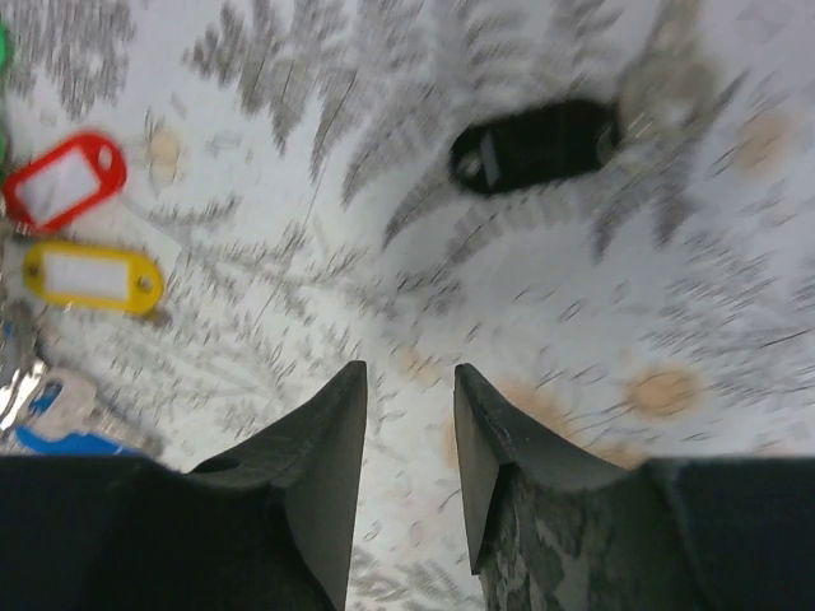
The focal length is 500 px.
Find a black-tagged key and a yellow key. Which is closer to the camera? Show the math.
Black-tagged key: pixel (567, 139), depth ≈ 14.2 cm
Yellow key: pixel (64, 273), depth ≈ 18.0 cm
Depths: 14.2 < 18.0
Answer: black-tagged key
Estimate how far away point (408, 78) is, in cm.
14.2
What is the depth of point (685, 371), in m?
0.161
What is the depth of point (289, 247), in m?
0.165
